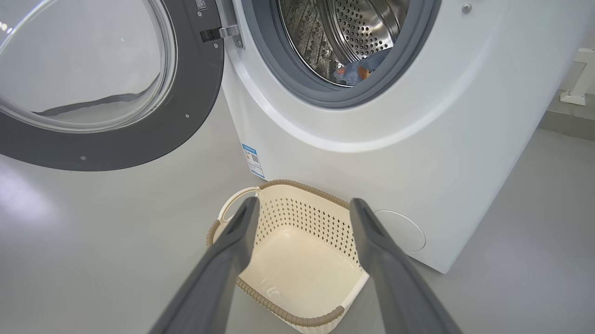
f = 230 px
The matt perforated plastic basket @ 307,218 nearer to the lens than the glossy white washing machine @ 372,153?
No

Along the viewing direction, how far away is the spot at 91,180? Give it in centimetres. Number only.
81.1

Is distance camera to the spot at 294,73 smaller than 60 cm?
Yes

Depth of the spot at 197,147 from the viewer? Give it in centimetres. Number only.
91.3

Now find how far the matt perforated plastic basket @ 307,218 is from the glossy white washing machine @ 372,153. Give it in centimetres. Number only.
21.5

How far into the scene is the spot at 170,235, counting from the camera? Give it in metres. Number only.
0.578

